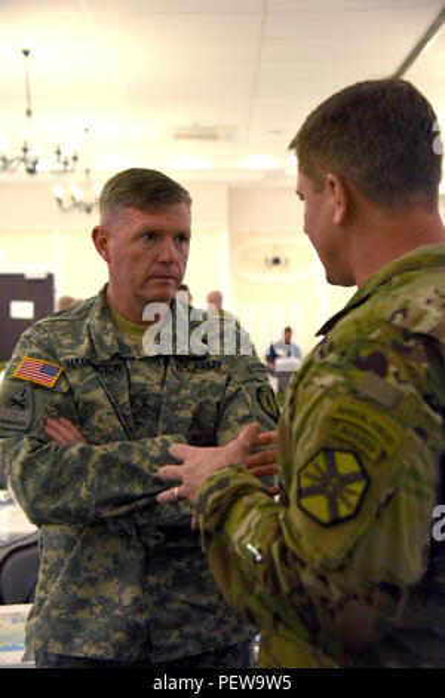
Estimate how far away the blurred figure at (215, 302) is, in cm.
811.7
